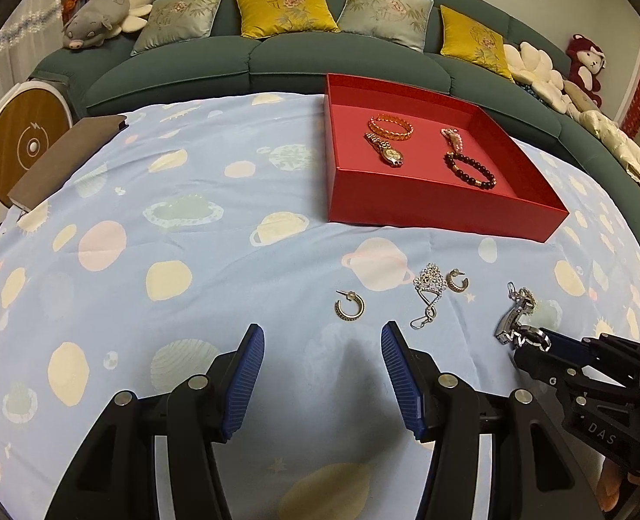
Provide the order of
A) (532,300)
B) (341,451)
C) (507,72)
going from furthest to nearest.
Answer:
1. (507,72)
2. (532,300)
3. (341,451)

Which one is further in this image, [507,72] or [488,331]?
[507,72]

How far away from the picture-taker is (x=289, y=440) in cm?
11.2

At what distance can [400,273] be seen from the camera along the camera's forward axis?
0.18 meters

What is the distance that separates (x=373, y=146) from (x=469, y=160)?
127 mm

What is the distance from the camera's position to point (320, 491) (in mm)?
96

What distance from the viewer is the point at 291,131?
10.95 inches

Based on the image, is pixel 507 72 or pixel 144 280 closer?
pixel 144 280

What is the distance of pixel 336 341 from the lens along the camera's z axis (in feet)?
0.48

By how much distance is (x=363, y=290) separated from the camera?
16.7 cm

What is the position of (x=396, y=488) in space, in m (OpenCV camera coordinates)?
(0.039, 0.118, 0.098)

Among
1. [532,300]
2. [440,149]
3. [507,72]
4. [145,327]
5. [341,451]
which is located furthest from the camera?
[507,72]

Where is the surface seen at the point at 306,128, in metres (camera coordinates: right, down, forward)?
(-0.016, -0.151, 0.283)

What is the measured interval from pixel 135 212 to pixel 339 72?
2.553 feet

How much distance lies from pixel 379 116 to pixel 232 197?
0.743 ft

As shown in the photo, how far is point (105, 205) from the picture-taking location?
193mm

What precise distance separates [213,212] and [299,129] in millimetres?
154

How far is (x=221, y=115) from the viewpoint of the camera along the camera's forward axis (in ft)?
0.95

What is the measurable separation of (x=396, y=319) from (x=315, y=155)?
0.575 ft

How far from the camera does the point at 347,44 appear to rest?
718 millimetres

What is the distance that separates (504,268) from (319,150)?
0.680ft

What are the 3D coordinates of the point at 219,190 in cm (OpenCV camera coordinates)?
(-8.5, -5.9, 21.2)

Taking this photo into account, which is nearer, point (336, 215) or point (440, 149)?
point (336, 215)
